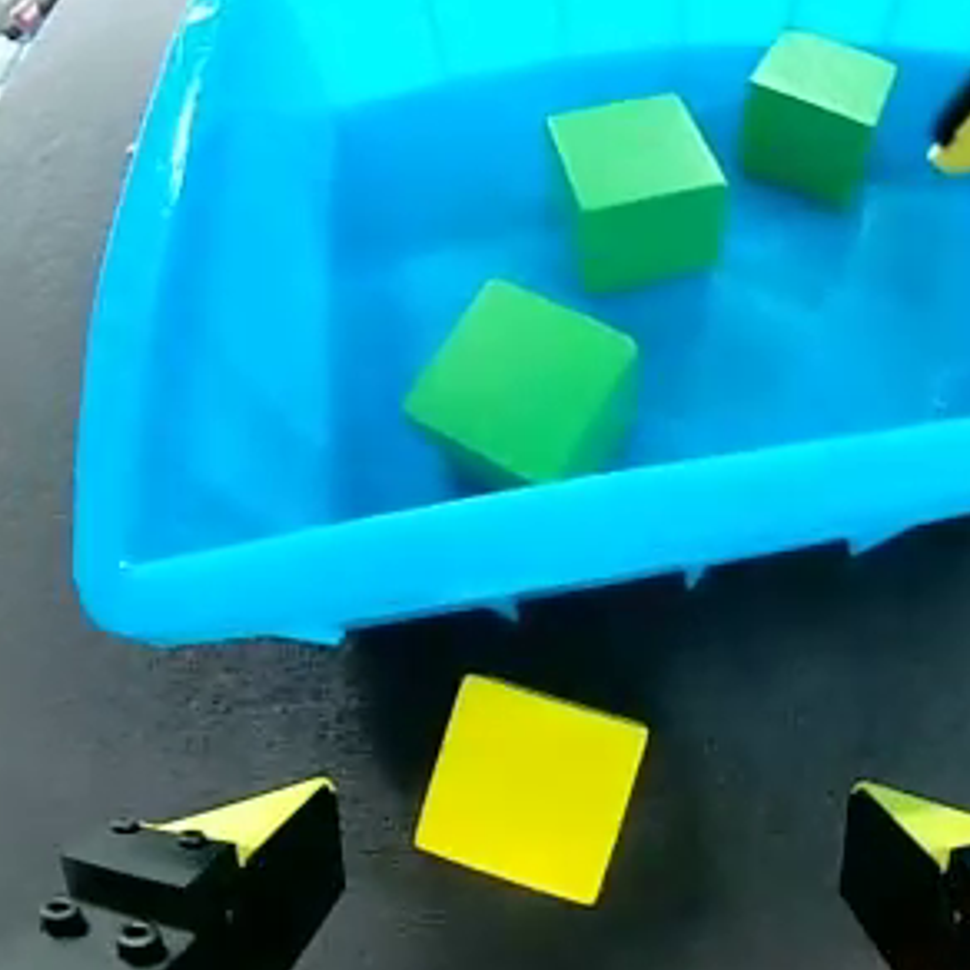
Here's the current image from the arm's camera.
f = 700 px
Along the camera's viewing axis, the small green cube at x=526, y=393 is eleven centimetres out.
The true width of the yellow cube at x=533, y=775 is three centimetres.
The vector from the yellow cube at x=533, y=775 to the small green cube at x=526, y=393 has a length of six centimetres.
